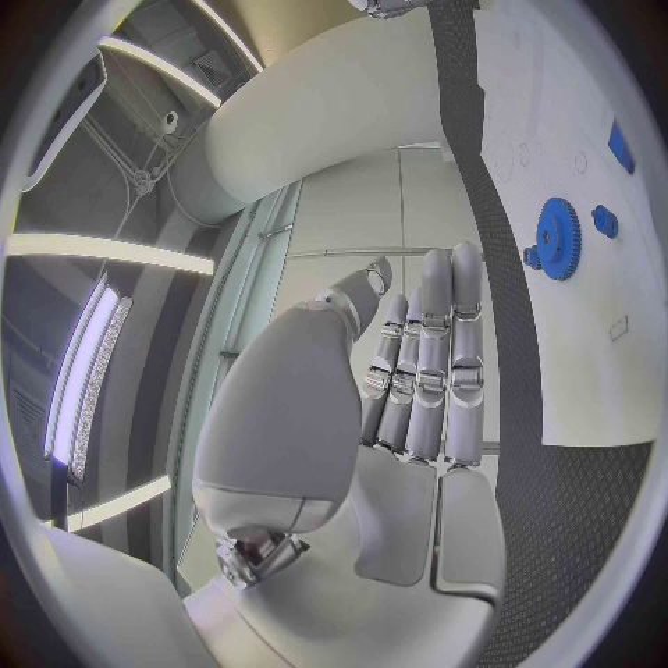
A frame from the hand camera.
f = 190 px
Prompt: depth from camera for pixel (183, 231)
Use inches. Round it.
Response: 57 in

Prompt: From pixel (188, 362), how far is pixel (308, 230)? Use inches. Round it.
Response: 50 in

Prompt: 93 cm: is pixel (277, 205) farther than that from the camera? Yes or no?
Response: yes

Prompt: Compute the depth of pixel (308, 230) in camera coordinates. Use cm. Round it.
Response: 136 cm

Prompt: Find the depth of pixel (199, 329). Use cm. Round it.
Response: 137 cm

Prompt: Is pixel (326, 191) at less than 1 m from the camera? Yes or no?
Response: no

